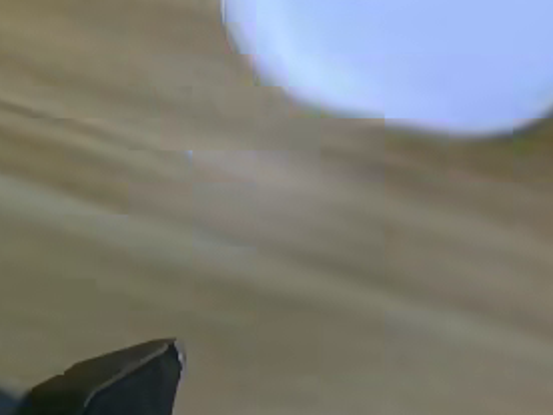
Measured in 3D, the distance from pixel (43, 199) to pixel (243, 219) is 4.5 centimeters.
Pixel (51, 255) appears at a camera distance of 18.1 centimeters.
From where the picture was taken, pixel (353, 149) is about 15.0 centimeters away.
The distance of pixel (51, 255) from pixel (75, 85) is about 4.0 centimeters.
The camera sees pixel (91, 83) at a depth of 16.2 centimeters.
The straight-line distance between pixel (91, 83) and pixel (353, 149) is 5.4 centimeters.
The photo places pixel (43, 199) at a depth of 17.6 centimeters.
